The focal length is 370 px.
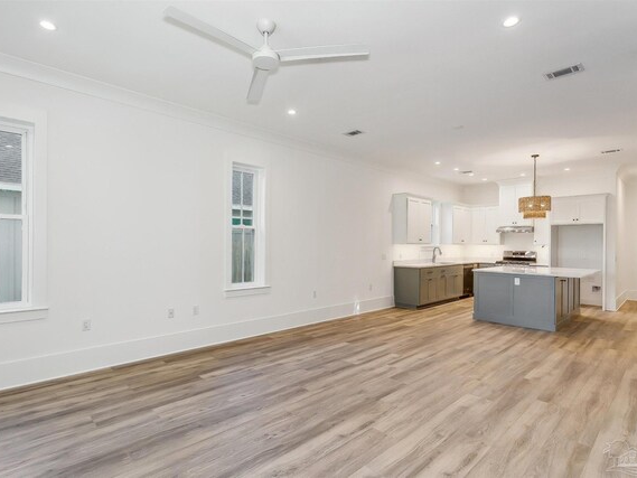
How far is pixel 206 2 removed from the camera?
8.22 feet

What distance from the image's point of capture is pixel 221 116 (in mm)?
4764

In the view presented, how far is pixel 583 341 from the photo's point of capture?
5092 millimetres

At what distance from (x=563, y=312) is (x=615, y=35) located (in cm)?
449

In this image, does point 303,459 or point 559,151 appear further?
point 559,151

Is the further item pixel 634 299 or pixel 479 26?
pixel 634 299

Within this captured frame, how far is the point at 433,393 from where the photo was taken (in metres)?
3.30

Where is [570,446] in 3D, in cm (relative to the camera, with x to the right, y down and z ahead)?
(167, 138, 249)

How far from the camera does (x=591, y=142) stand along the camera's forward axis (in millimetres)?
5778

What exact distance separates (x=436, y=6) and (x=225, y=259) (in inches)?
143

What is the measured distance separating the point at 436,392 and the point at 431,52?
9.78ft

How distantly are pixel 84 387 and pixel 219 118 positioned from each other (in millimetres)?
3409

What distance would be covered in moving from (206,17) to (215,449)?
9.95 feet

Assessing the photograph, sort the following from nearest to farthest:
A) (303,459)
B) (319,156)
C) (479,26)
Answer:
(303,459), (479,26), (319,156)

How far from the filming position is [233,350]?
4.45 meters

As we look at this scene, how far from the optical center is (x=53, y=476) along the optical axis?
2070 millimetres

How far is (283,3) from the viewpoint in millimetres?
2504

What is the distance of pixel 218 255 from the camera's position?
189 inches

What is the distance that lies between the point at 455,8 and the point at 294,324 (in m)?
4.53

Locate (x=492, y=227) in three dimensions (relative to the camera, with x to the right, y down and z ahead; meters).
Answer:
(4.34, -0.28, 9.31)

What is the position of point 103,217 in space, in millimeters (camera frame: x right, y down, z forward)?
(-2294, -227, 3833)

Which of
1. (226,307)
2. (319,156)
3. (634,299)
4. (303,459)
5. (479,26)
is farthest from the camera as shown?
(634,299)

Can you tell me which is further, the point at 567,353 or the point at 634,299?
the point at 634,299
